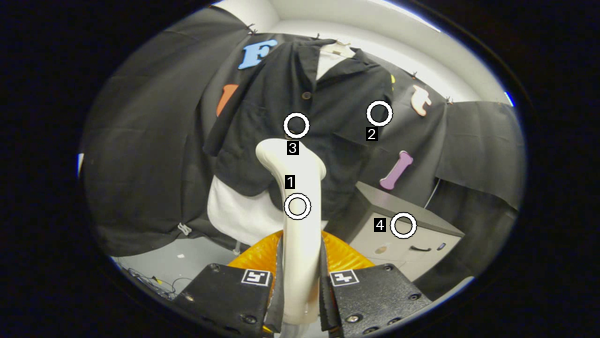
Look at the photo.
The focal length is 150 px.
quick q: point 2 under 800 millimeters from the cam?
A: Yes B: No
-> A
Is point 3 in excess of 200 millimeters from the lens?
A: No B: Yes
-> B
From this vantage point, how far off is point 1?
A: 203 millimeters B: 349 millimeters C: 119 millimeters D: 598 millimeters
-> C
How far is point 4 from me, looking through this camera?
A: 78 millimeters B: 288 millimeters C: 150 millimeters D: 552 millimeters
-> B
